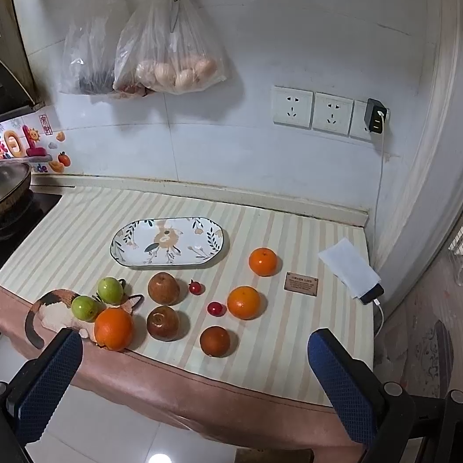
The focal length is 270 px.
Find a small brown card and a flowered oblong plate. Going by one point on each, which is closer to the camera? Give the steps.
Small brown card: at (303, 284), depth ≈ 56.4 cm
Flowered oblong plate: at (153, 242), depth ≈ 68.6 cm
Compare the depths: 56.4 < 68.6
Closer to the camera: small brown card
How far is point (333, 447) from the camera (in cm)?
33.4
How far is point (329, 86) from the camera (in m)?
0.446
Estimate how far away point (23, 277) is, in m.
0.659
